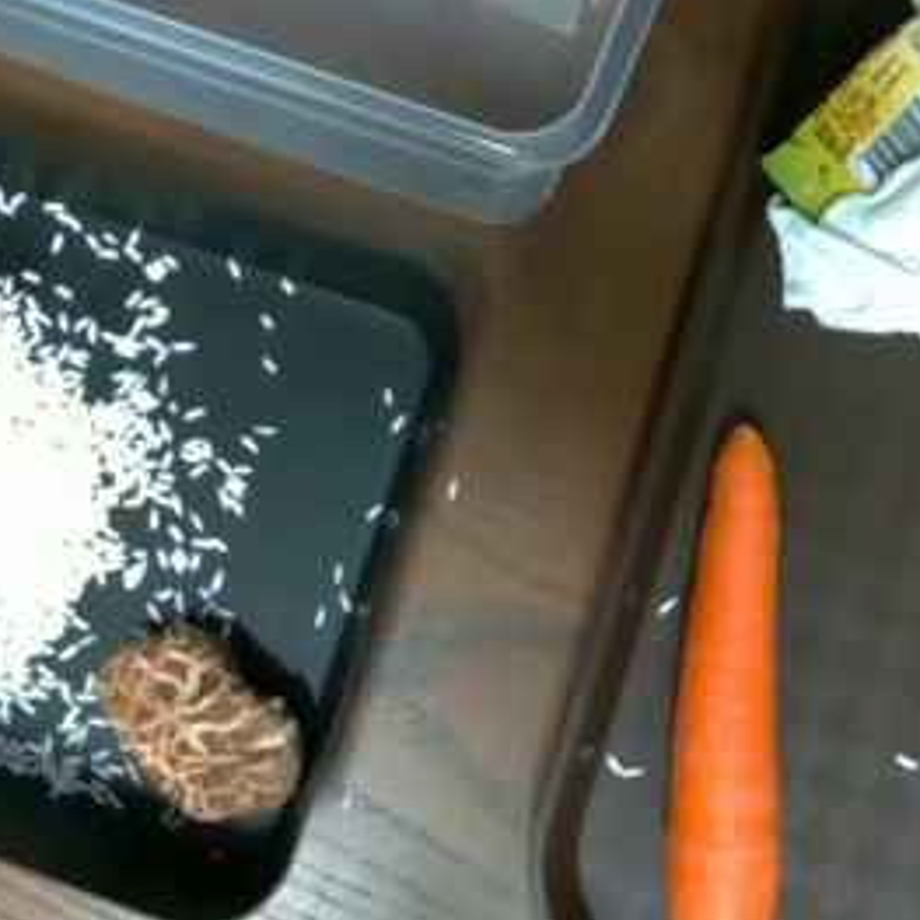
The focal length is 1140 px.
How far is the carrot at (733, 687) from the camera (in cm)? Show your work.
Physical span ≈ 2.6 cm
Edge pixels: (680, 687), (774, 687)
Apparent span = 774 - 680 = 94 px
Depth = focal length · physical span / apparent span = 1140 · 2.6 / 94 = 31.5 cm
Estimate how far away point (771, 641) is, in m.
0.322
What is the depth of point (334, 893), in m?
0.325
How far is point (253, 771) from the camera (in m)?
0.312
